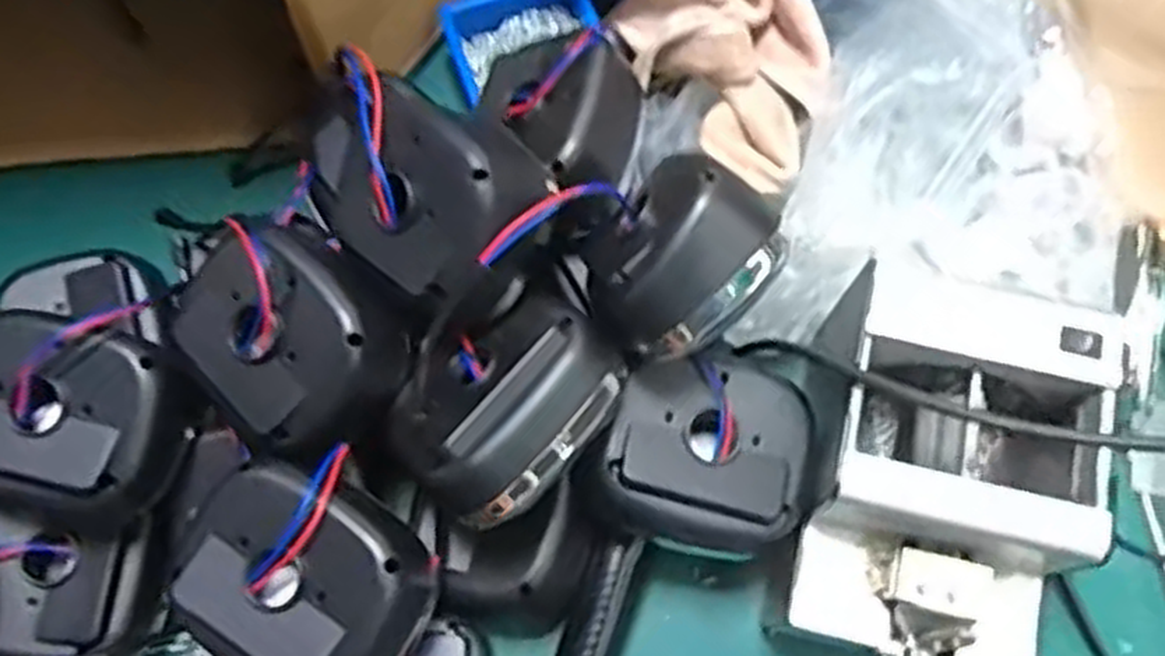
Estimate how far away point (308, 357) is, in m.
0.466
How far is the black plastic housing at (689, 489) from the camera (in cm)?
50.9
